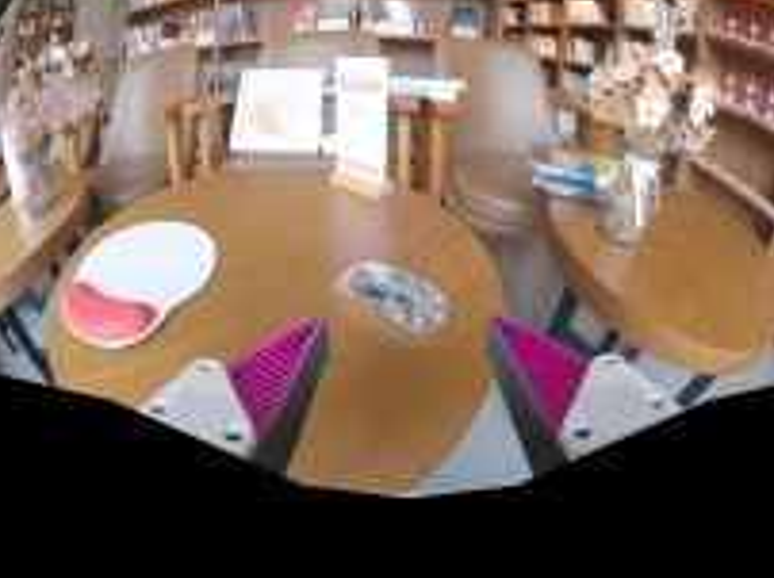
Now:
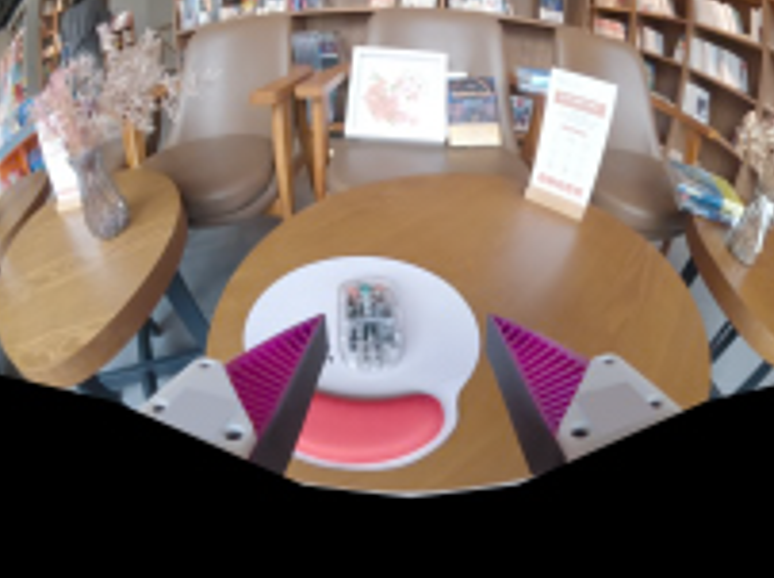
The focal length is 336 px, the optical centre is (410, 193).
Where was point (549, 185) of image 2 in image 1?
[350, 168]
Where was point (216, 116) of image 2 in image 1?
[138, 137]
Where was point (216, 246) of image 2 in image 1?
hidden
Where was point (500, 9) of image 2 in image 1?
[410, 30]
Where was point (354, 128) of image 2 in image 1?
[239, 142]
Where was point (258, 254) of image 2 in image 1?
[110, 221]
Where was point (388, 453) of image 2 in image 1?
[107, 332]
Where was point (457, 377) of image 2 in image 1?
[176, 300]
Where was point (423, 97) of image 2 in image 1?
[301, 111]
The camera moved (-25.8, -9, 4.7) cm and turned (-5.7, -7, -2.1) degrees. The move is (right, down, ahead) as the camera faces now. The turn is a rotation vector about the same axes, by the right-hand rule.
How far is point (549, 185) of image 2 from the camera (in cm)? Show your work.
In image 1: (350, 168)
Lens distortion: too large to triangulate
Depth by eye ≈ 52.7 cm
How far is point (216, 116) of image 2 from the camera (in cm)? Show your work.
In image 1: (138, 137)
Lens distortion: too large to triangulate
Depth by eye ≈ 102.6 cm
